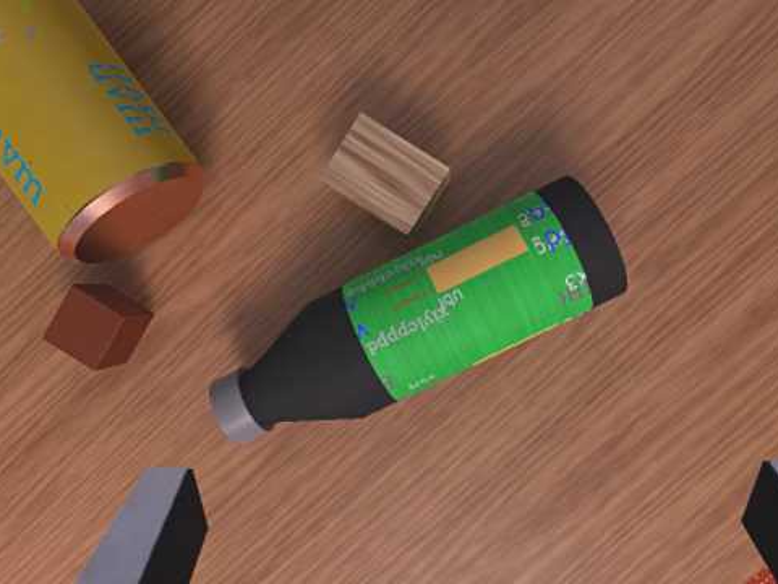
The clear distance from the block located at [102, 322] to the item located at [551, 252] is 47 mm.
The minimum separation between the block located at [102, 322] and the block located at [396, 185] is 103 mm.
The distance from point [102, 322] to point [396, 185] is 139 mm.
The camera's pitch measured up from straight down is 6°.
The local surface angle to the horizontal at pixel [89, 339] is 0°.
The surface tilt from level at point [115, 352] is 90°.
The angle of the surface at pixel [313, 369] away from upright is 68°.
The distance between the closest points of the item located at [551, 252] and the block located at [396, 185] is 7 mm.
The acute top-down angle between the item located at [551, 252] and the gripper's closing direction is 25°.
